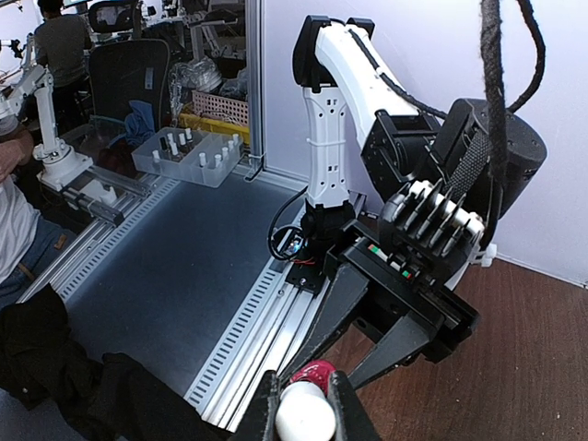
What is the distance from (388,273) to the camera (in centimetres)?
16.5

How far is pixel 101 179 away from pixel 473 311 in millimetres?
933

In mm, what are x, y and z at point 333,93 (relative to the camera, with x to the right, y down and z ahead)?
(57, -185, 430)

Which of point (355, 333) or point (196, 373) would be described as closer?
point (196, 373)

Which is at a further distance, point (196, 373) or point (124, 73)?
point (124, 73)

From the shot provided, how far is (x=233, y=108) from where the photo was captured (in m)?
0.852

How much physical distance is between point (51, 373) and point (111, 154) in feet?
2.837

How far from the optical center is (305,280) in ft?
1.912

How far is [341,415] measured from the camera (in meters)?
0.065

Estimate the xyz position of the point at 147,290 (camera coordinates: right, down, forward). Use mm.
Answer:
(-288, 136, 556)

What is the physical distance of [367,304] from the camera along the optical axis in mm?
180

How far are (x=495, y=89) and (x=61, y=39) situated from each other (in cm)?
276.9

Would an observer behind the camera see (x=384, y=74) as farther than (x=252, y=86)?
No

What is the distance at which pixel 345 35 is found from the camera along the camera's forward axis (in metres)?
0.342

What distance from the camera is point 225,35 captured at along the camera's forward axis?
1072mm

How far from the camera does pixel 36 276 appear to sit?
25.85 inches

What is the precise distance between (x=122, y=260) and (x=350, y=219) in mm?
483

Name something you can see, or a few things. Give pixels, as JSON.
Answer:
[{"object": "bottle", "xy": [313, 373]}]
